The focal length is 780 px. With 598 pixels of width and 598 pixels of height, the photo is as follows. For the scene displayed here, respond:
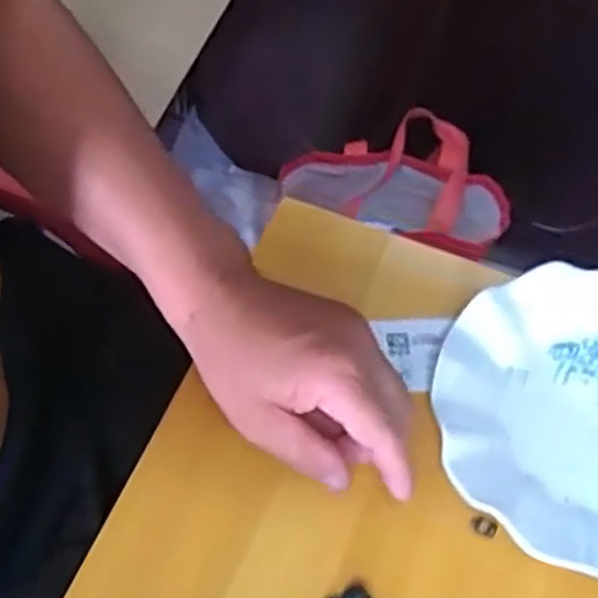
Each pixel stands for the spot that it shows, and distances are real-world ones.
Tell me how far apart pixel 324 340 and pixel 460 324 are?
0.120 metres

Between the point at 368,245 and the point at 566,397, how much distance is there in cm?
15.3

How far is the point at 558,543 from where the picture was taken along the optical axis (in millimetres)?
410

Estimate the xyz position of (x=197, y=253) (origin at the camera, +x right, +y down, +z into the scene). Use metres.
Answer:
(-0.053, -0.022, 0.400)

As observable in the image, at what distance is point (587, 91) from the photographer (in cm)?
89.9

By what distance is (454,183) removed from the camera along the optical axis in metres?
0.925

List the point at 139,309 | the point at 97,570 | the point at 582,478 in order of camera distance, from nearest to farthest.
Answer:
the point at 97,570 → the point at 582,478 → the point at 139,309

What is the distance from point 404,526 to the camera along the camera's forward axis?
1.357 ft

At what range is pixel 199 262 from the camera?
15.72 inches

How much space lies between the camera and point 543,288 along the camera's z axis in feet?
1.591

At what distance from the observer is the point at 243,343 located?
0.387 m

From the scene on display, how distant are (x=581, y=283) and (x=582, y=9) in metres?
0.451

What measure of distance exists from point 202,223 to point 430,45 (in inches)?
22.90

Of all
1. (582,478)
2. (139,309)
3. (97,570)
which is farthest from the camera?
(139,309)

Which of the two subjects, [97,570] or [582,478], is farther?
[582,478]

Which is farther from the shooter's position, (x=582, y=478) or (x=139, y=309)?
(x=139, y=309)

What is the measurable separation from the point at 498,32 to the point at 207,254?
23.29 inches

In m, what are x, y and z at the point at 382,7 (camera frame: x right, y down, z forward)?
(0.081, -0.299, 0.894)

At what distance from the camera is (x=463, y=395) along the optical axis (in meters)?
0.449

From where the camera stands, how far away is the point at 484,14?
872 mm

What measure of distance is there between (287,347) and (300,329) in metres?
0.011

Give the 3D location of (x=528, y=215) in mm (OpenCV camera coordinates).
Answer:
(273, -95, 1028)

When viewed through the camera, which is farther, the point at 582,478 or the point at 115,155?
the point at 582,478
